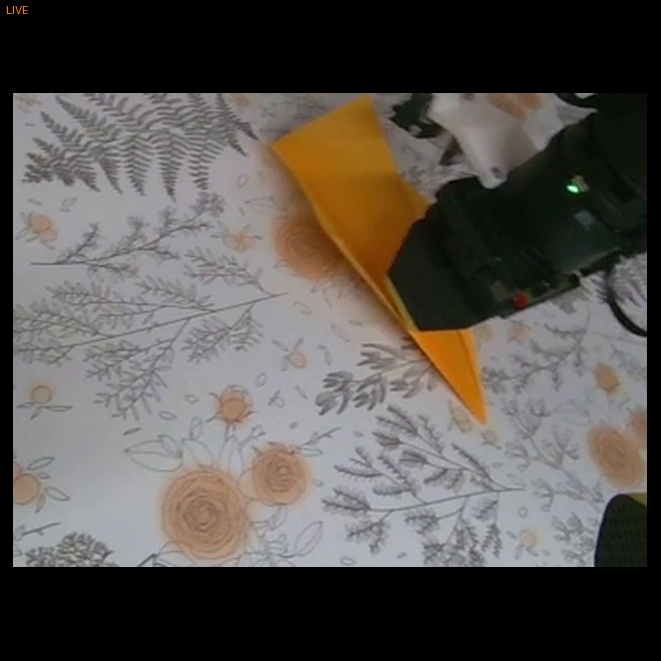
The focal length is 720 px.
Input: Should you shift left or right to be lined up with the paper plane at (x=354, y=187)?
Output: Right
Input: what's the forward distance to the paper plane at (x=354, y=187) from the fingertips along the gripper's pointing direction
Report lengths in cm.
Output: ~35.5 centimeters
